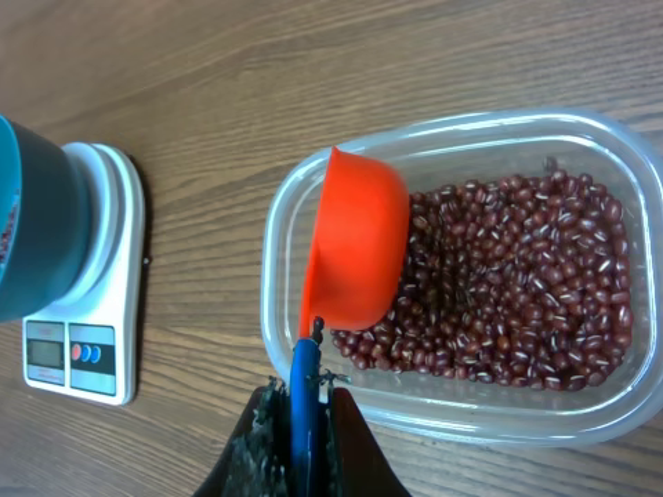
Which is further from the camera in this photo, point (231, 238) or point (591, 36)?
point (231, 238)

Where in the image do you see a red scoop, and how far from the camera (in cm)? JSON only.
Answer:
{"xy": [355, 256], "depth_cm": 13.8}

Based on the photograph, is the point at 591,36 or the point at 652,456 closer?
the point at 652,456

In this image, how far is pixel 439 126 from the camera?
0.581 feet

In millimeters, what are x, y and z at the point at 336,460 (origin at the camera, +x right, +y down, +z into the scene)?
(1, 32, 67)

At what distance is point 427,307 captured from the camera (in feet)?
0.703

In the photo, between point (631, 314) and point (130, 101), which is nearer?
point (631, 314)

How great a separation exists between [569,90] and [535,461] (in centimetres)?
17.9

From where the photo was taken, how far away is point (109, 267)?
1.163 ft

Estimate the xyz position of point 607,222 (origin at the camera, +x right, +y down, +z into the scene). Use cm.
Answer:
(10.5, -1.0, 17.4)

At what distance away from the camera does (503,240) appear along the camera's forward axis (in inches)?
7.92

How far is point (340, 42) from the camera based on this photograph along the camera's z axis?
30.1 centimetres

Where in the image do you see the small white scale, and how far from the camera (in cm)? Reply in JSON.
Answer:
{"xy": [93, 347], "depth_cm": 36.0}

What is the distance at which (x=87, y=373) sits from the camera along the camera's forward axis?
362 millimetres

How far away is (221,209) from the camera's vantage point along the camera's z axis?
0.335 m

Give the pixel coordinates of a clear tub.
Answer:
(652, 278)

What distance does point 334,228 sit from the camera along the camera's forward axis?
0.138 metres

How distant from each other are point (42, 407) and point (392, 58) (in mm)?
439

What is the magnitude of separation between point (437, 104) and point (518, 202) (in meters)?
0.090
